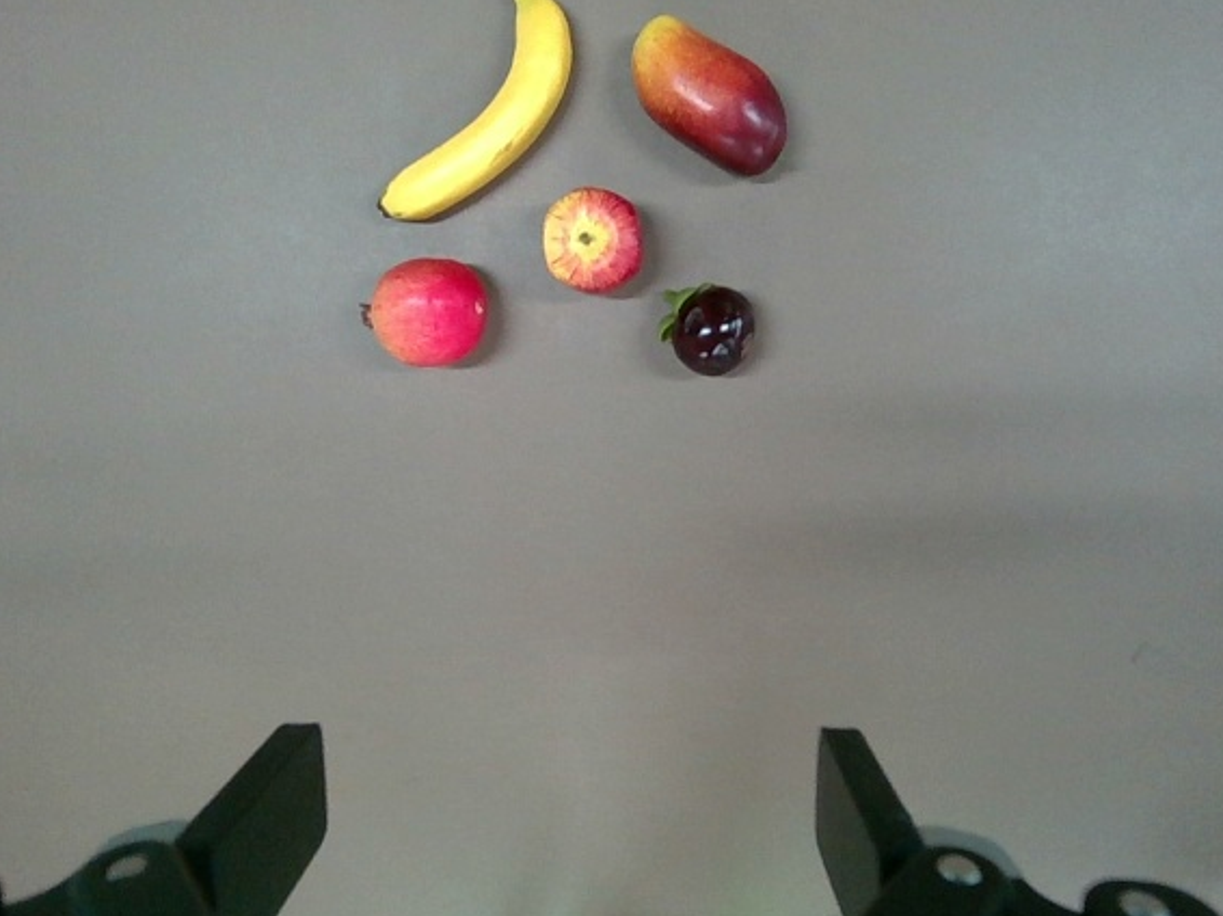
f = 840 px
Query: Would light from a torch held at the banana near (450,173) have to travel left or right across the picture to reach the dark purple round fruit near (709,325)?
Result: right
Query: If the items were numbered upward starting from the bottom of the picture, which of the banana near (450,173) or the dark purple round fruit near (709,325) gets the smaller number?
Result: the dark purple round fruit
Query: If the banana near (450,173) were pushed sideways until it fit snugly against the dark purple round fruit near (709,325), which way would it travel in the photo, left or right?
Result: right
